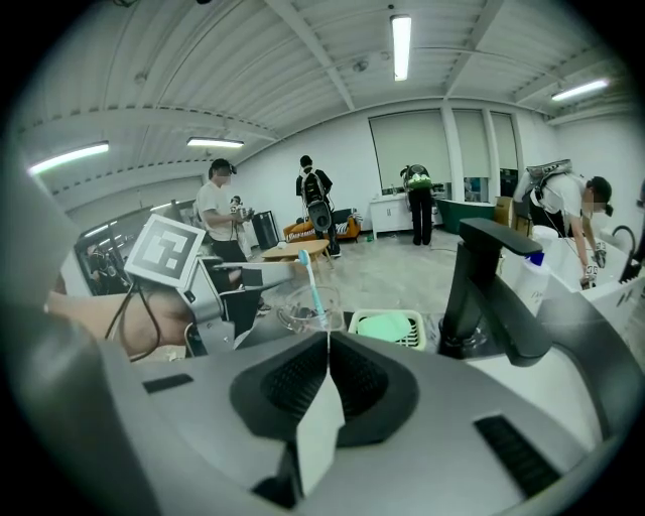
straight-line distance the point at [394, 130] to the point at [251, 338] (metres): 3.96
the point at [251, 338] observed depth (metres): 0.29
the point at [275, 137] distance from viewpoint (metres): 3.01
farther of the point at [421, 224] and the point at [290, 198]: point at [290, 198]
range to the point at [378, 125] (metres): 2.56
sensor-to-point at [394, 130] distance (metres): 2.51
